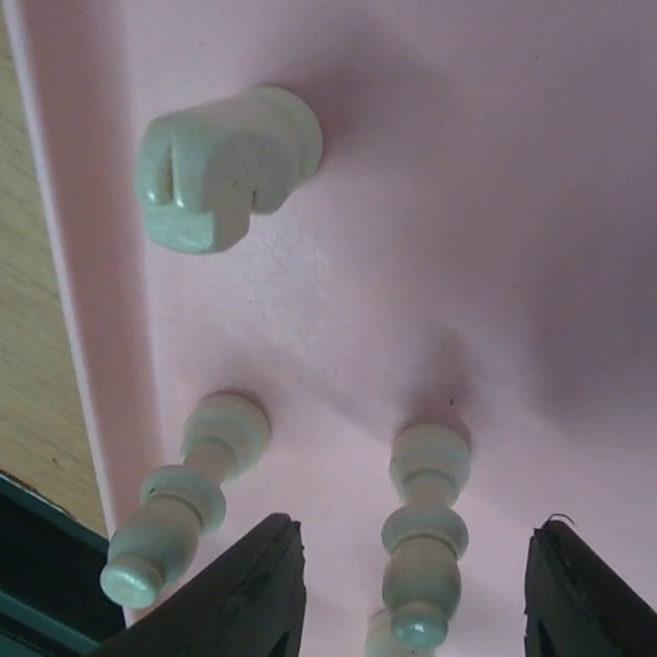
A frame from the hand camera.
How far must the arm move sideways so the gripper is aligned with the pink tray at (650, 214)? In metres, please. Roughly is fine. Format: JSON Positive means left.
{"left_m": -0.04}
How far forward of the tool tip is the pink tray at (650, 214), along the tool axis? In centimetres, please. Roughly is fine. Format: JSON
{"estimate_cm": 2}
